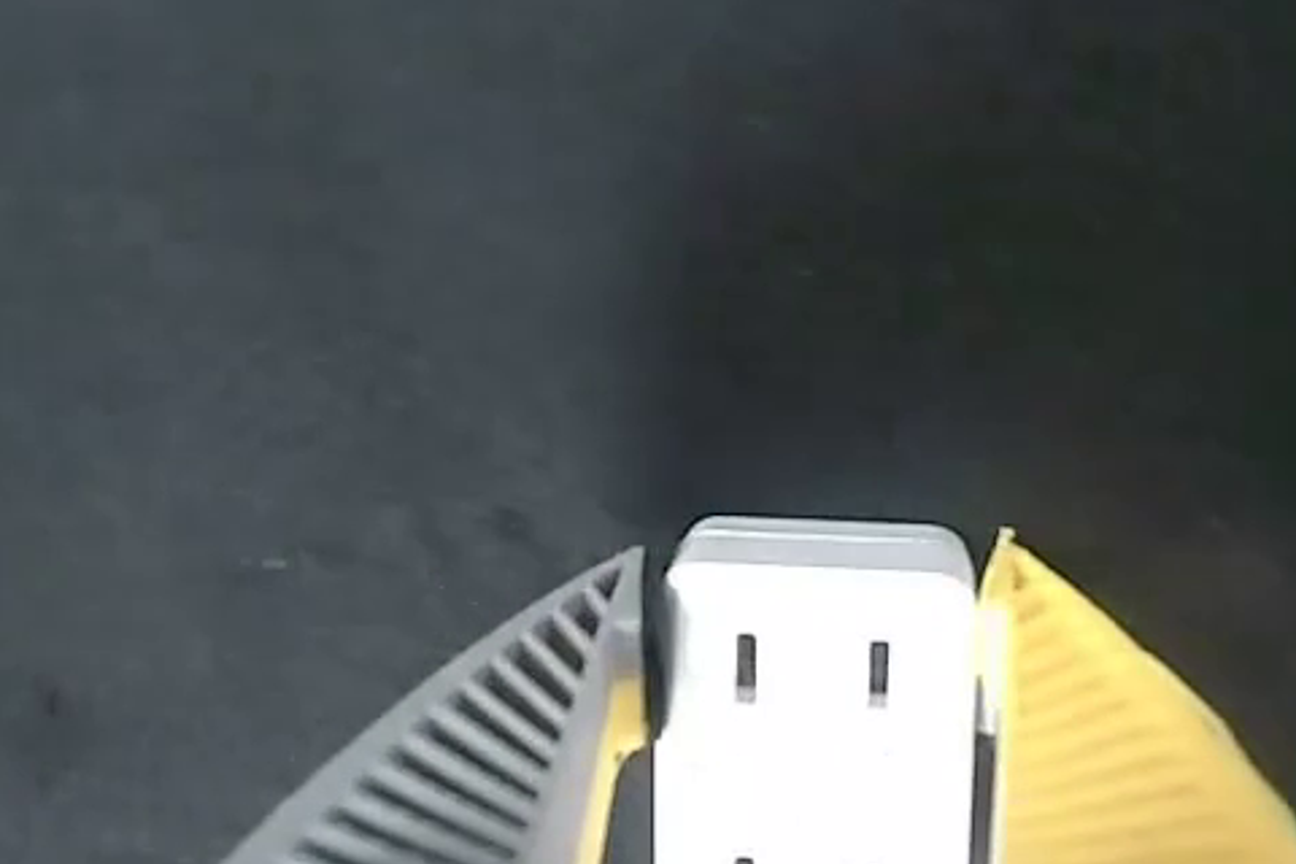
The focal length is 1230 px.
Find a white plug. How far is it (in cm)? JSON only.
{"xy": [814, 751], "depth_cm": 11.4}
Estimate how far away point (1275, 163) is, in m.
0.104
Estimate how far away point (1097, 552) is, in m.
0.117
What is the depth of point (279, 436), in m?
0.118
